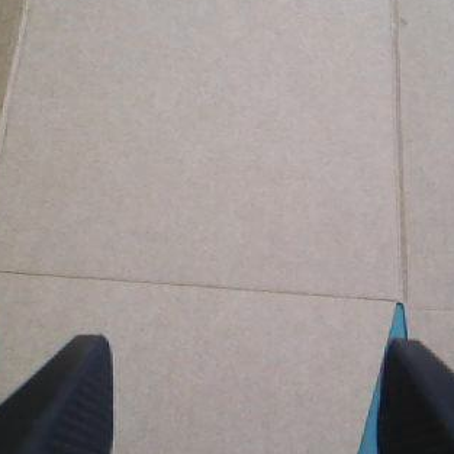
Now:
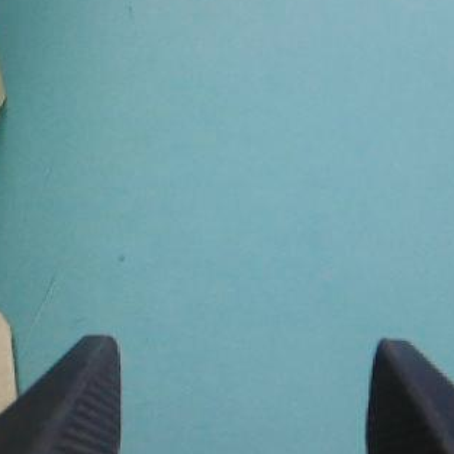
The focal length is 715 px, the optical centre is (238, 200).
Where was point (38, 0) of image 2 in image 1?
out of view
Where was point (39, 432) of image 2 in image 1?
on the gripper
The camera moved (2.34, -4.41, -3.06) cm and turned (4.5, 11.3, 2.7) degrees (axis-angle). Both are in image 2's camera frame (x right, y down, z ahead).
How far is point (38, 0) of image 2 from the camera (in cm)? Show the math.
Same point in image 1: out of view, so can't triangulate
Estimated depth ≈ 44.7 cm
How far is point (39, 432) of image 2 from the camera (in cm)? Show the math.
Same point in image 1: it moves with the camera, so can't triangulate
Estimated depth ≈ 8.7 cm
